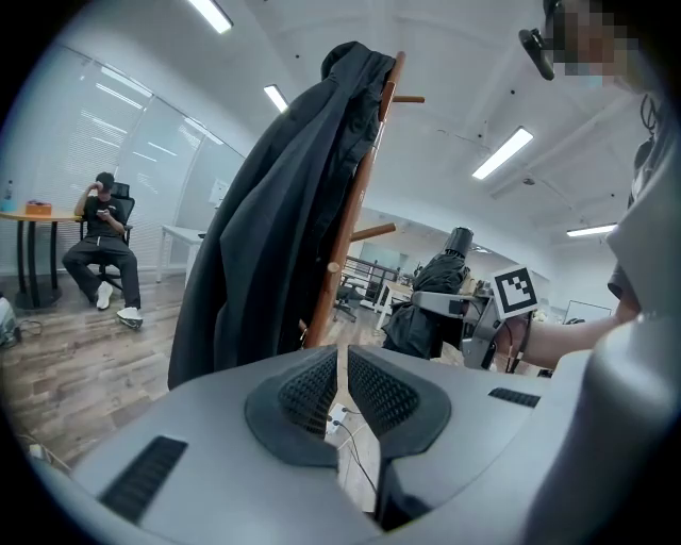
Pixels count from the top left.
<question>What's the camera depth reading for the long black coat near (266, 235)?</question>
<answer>~190 millimetres.</answer>
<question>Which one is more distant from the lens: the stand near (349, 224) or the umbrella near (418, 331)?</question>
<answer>The stand.</answer>
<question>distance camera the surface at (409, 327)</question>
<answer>~244 millimetres.</answer>
